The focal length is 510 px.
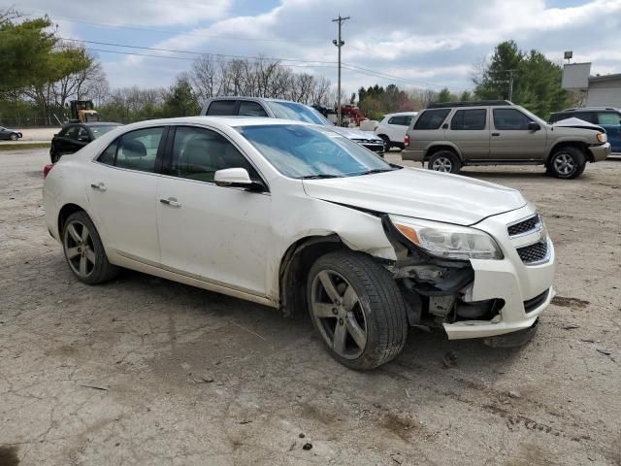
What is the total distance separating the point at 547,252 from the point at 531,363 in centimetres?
73

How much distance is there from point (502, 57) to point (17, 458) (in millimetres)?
64219

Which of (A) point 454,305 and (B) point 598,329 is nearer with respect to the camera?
(A) point 454,305

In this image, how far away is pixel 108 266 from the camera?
4785mm

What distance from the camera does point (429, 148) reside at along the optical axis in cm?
1316

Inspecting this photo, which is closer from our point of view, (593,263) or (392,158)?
(593,263)

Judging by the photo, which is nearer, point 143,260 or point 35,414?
point 35,414

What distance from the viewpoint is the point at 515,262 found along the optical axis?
116 inches

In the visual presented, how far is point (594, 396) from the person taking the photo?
2898 mm

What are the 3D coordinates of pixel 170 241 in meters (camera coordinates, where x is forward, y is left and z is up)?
(4.02, 1.11, -0.07)

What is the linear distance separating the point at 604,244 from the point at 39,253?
6935 millimetres

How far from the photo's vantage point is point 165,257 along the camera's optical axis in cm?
411

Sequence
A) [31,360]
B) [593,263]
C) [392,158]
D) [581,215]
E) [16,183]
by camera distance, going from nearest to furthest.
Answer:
[31,360] < [593,263] < [581,215] < [16,183] < [392,158]

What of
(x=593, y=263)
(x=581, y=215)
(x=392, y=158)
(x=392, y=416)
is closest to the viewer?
(x=392, y=416)

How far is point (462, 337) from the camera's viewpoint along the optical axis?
296 cm

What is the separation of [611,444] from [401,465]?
1060 millimetres

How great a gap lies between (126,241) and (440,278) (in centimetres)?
278

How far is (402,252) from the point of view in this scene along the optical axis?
9.64ft

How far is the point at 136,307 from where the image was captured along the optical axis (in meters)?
4.39

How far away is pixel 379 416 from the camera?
9.09 ft

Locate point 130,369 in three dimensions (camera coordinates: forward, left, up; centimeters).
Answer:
(332, 118, -90)

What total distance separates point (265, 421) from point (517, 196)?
2.35 m

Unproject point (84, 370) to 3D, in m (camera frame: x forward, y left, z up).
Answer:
(3.32, 1.48, -0.90)
